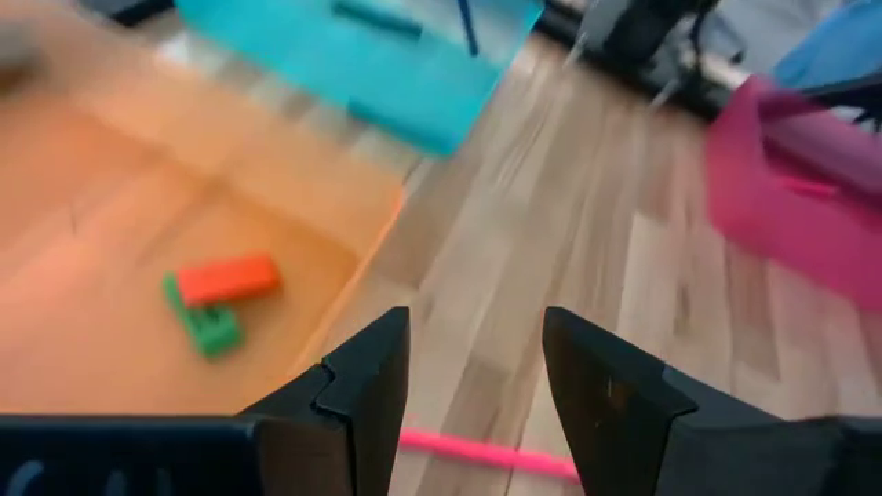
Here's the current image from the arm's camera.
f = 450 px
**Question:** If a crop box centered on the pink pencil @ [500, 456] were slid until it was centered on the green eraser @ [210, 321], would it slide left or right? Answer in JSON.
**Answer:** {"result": "left"}

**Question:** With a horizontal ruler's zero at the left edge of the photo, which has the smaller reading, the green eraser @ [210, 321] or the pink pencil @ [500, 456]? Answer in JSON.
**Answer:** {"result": "the green eraser"}

